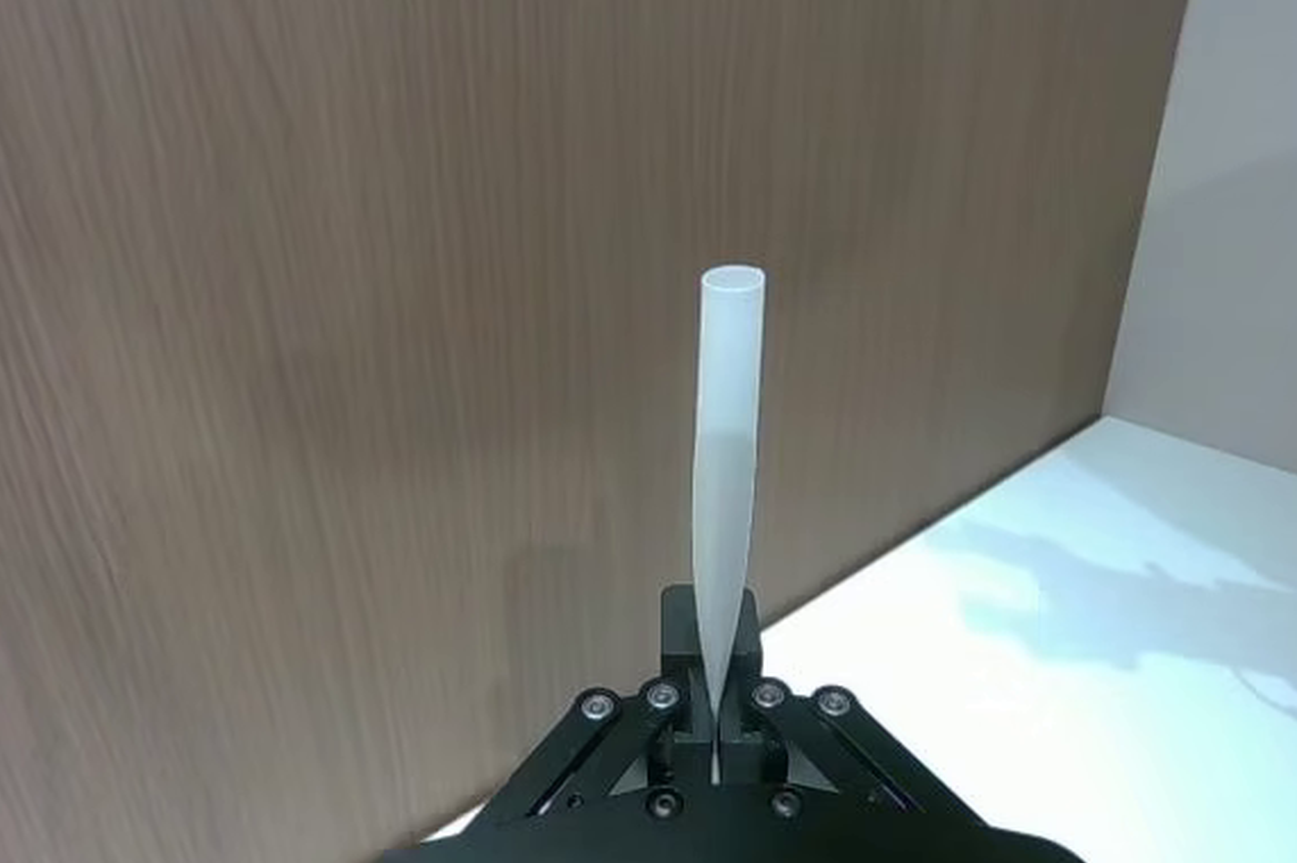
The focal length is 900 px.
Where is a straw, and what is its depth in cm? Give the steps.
Position in the image: (728, 437)
Opposite edges: (715, 716), (733, 267)
Size in the image = √((733 − 715)² + (716 − 267)²) = 449 px
Real size ≈ 7.3 cm
Depth = focal length × real size ÷ size in the image = 900 × 7.3 ÷ 449 = 14.6 cm
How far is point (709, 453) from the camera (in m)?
0.142
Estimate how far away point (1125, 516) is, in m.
0.642
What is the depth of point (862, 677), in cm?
47.8
